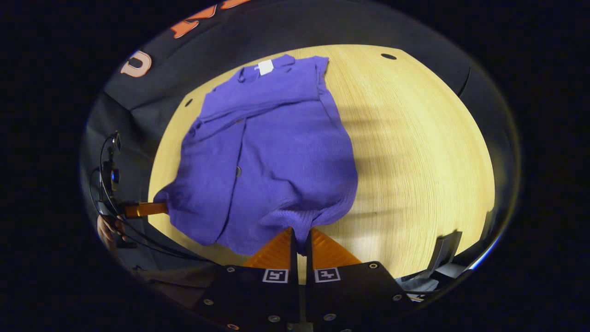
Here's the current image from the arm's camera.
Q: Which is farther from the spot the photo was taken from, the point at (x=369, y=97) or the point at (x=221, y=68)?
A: The point at (x=221, y=68).
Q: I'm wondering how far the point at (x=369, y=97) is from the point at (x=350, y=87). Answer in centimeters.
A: Looks like 5.1 cm.
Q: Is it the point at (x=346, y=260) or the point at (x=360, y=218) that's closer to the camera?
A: The point at (x=346, y=260) is closer.
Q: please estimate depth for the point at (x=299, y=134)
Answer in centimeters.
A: Its depth is about 22.7 cm.
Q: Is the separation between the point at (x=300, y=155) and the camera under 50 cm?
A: yep
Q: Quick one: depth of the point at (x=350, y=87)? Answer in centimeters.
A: That's 24.5 cm.
